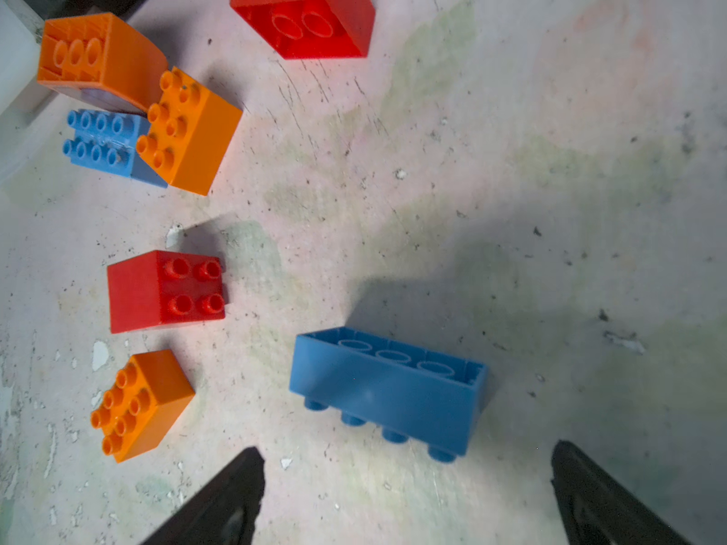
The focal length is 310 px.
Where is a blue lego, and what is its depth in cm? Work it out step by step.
Position in the image: (385, 392)
Endpoints: (291, 367), (478, 416)
Size in pixels = √((478 - 291)² + (416 - 367)²) = 193 px
True size ≈ 6.4 cm
Depth = focal length × true size / size in pixels = 310 × 6.4 / 193 = 10.3 cm
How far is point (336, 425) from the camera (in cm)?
13.8
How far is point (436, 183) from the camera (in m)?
0.124
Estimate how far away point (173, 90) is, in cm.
15.2
